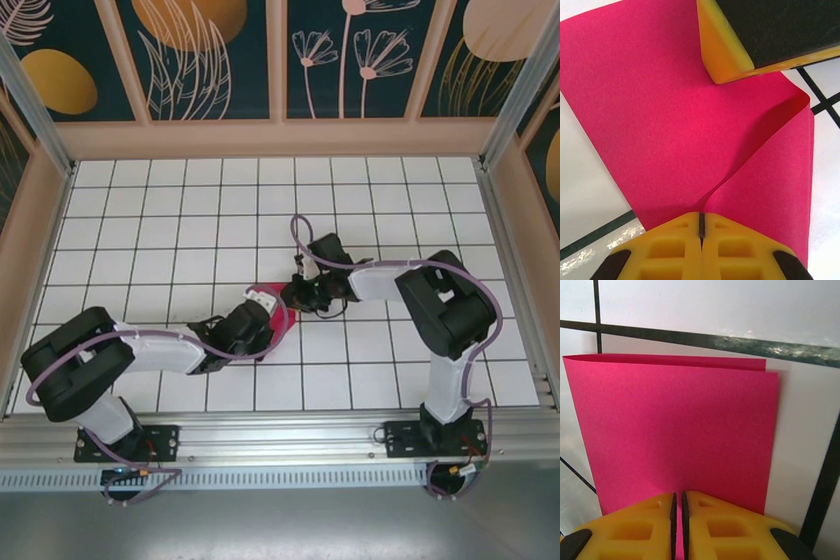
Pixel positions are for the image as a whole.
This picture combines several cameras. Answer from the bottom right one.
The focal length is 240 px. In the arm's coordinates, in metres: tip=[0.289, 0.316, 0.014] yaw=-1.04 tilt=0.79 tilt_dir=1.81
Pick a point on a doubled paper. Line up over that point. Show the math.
Doubled paper: pixel (675, 431)
Spot straight below the gripper: (682, 503)
Error right in the image ≈ -0.001 m
Error up in the image ≈ 0.031 m
Image right, in the arm's axes = (cos(yaw), sin(yaw)) = (cos(-1.04), sin(-1.04)) = (0.506, -0.862)
Image up, in the arm's axes = (-sin(yaw), cos(yaw)) = (0.862, 0.506)
Move = error right · image right + error up · image up = -0.001 · (0.506, -0.862) + 0.031 · (0.862, 0.506) = (0.026, 0.017) m
Target = tip + move = (0.289, 0.316) + (0.026, 0.017) = (0.315, 0.333) m
Distance to move = √(0.026² + 0.017²) = 0.031 m
Lined up already (within 0.02 m)? 0.031 ≥ 0.02, so no
